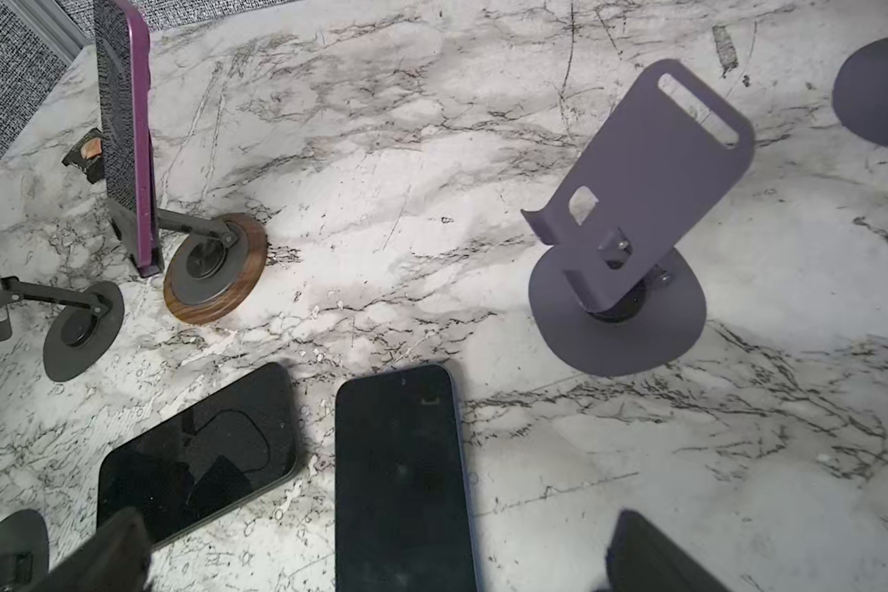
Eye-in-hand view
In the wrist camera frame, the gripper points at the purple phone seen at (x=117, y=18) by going up.
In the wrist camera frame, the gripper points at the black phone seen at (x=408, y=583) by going down.
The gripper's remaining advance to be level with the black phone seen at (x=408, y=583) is 0.076 meters.
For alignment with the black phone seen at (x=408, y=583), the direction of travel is right.
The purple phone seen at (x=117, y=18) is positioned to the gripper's left.
